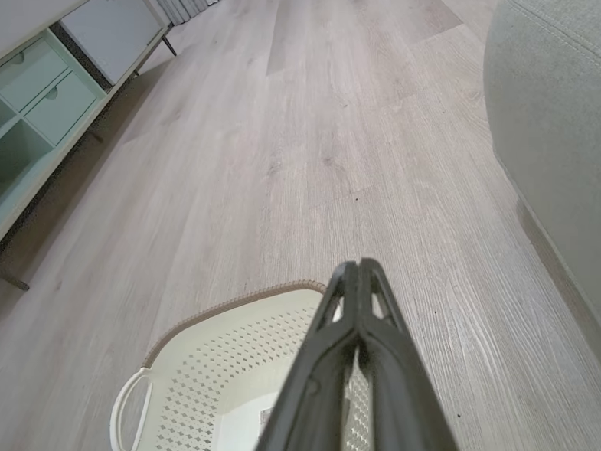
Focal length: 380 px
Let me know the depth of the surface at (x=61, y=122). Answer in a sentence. The estimated depth of the surface at (x=61, y=122) from the camera is 1597 millimetres.
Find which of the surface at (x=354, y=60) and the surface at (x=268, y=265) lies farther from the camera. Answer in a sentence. Measured from the camera, the farther of the surface at (x=354, y=60) and the surface at (x=268, y=265) is the surface at (x=354, y=60).
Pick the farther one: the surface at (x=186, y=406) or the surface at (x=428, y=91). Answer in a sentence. Of the surface at (x=186, y=406) and the surface at (x=428, y=91), the more remote from the camera is the surface at (x=428, y=91).
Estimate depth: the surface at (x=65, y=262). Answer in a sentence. Looking through the camera, the surface at (x=65, y=262) is about 1316 millimetres away.
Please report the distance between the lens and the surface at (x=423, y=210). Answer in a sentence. The camera is separated from the surface at (x=423, y=210) by 716 millimetres.
